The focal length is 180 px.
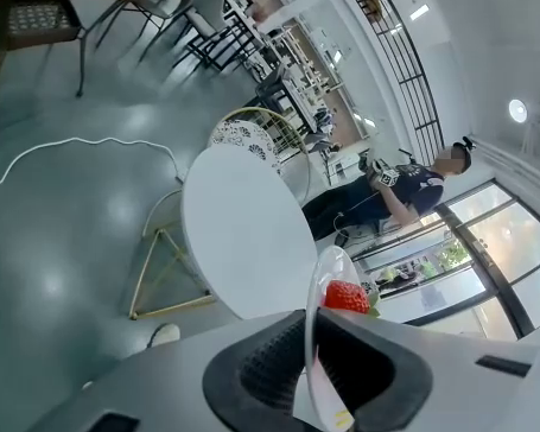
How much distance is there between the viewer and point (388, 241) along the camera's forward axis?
317.0cm

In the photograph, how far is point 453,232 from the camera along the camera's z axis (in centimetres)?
258.8

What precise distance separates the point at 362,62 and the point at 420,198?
14.191 feet

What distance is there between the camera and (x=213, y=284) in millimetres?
254

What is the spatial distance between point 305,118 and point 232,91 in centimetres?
135.1

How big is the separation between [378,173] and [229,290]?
1.04 m

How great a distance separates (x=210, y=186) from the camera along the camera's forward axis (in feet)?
1.12

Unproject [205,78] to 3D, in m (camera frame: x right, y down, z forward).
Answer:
(-0.831, -1.621, 1.879)

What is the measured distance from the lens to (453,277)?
214.7 centimetres

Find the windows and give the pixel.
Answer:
(496, 243)

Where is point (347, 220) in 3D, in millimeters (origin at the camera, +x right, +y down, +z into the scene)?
(509, 26, 1114)

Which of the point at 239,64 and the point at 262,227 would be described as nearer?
the point at 262,227

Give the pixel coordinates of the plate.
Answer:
[332,268]

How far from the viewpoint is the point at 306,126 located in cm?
175.8

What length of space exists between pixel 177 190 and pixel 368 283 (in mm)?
1130

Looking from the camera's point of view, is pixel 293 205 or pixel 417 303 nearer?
pixel 293 205

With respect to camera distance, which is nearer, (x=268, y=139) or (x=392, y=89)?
(x=268, y=139)

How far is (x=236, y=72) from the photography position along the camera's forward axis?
2817 mm

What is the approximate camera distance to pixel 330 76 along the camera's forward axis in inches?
143.95
